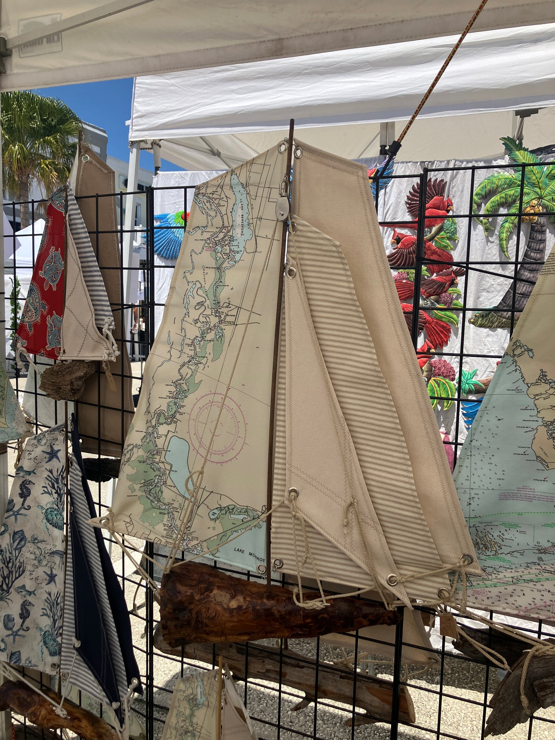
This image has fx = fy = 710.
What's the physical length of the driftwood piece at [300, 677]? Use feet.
1.9

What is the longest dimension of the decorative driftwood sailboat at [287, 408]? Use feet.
2.9

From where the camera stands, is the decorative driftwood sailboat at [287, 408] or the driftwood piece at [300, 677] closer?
decorative driftwood sailboat

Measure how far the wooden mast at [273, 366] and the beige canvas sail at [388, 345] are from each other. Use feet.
0.7

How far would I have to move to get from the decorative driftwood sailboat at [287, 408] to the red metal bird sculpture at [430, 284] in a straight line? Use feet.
6.0

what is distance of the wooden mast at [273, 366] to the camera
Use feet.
4.3

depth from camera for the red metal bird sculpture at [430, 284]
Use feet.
9.7

